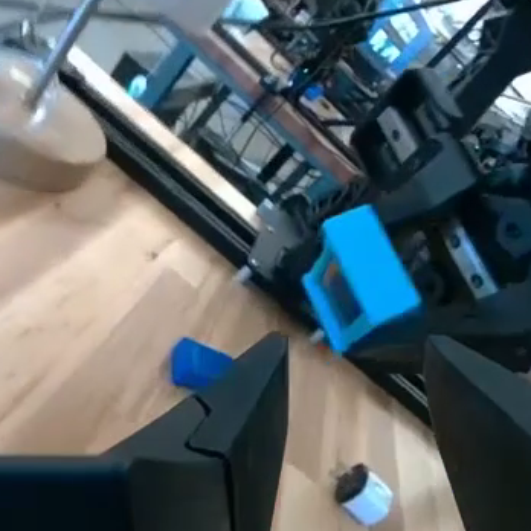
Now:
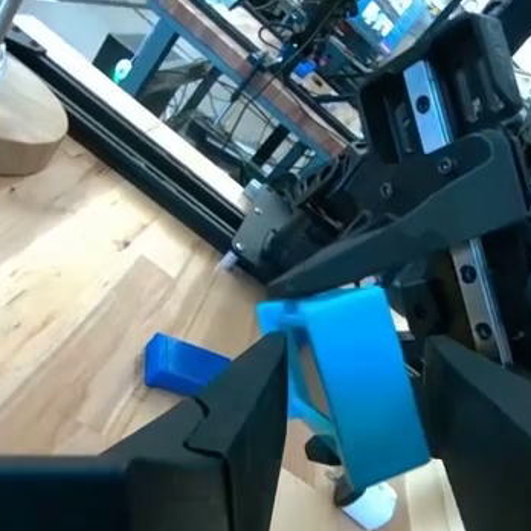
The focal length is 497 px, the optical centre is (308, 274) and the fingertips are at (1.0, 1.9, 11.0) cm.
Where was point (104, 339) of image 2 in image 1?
[137, 341]
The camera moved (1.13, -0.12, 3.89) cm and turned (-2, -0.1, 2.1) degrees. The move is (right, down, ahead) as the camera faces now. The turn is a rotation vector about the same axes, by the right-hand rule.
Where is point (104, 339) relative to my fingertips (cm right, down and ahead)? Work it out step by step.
Same point in image 1: (137, 341)
Lens distortion: small
With the camera's turn undone = (137, 341) rotated by (2, 0.1, -2.1) degrees = (141, 330)
Shift in x = 141 - 104 = 37 px
Pixels from centre = 141 - 308 = -167 px
Depth = (focal length * move right - pixels from centre * move ahead) / shift = (497 * 1.13 - (-167) * 3.89) / 37 = (561.61 - (-649.63)) / 37 = 1211.24 / 37 = 32.7 cm
Right of the camera = (x - centre x) * depth / focal length = (104 - 308) * 32.7 / 497 = -13.4 cm
Down from the camera = (y - centre y) * depth / focal length = (339 - 274) * 32.7 / 497 = 4.3 cm
From the fingertips = (right, down, depth) - fingertips = (-13.4, 4.3, 32.7) - (1.0, 1.9, 11.0) = (-14.4, 2.4, 21.7) cm
Between the fingers? no
